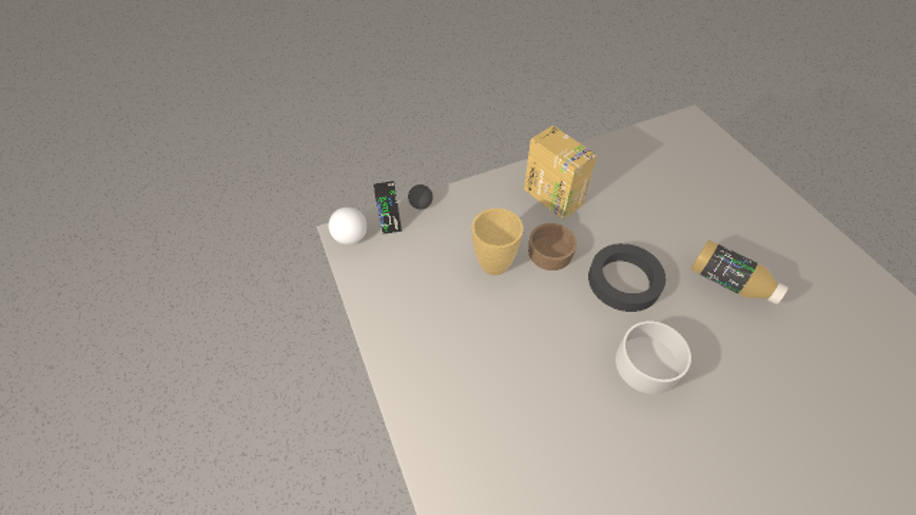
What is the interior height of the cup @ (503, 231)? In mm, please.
89
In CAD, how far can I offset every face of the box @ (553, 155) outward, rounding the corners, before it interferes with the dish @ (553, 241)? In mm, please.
37
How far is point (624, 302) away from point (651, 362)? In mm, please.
91
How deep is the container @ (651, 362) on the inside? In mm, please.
40
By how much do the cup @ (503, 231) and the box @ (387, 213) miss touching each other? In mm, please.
130
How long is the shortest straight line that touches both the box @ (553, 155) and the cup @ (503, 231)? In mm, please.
112
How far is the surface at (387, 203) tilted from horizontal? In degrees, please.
89
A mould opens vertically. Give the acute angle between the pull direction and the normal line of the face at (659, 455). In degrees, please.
0
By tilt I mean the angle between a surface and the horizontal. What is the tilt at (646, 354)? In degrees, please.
0
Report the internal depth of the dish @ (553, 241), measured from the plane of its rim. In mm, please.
26
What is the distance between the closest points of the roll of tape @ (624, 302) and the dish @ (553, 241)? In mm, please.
30
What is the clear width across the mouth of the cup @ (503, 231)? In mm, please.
67
